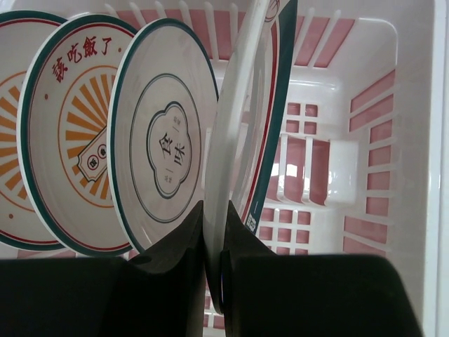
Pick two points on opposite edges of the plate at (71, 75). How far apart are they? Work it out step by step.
Physical size ≈ 14.3 cm
Edge pixels: (72, 248), (78, 17)
Size in the image = √((78 − 72)² + (248 − 17)²) = 231 px
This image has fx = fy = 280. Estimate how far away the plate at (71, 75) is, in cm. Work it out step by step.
Distance from the camera = focal length × physical size / size in the image = 280 × 14.3 / 231 = 17.3 cm
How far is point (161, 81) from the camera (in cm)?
19.8
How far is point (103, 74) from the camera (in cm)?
20.6
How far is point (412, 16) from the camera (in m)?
0.191
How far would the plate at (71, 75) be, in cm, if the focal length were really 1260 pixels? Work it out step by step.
Distance from the camera = focal length × physical size / size in the image = 1260 × 14.3 / 231 = 78.0 cm
